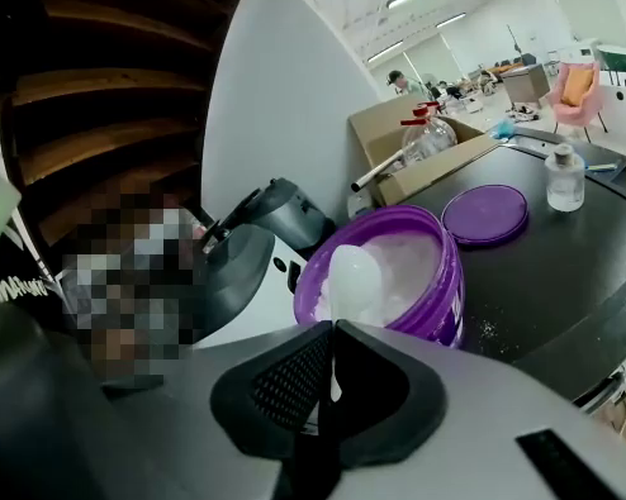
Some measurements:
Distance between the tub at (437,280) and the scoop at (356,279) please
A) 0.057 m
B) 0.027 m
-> A
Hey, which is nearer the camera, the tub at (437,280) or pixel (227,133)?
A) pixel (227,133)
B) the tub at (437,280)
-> B
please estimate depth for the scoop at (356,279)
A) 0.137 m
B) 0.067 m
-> A
